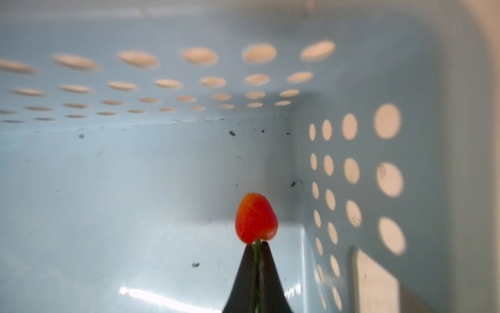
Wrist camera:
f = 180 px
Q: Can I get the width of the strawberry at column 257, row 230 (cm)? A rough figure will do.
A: 2cm
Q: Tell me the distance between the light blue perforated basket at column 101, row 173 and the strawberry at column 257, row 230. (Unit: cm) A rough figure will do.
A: 10cm
